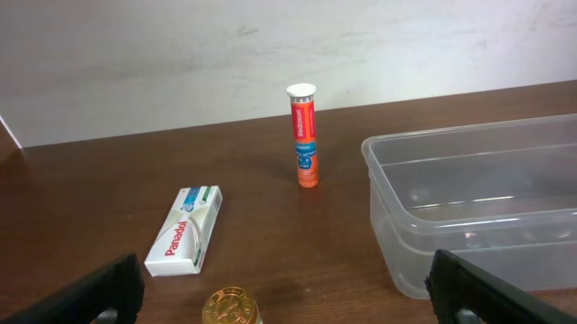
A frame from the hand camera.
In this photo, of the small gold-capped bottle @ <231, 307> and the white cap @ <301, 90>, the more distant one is the white cap.
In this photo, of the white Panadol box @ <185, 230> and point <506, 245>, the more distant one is the white Panadol box @ <185, 230>.
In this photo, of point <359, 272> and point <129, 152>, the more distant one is point <129, 152>.
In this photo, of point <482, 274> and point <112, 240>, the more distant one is point <112, 240>.
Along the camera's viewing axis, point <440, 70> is 59.5 centimetres out.
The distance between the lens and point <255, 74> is 57.9 centimetres.
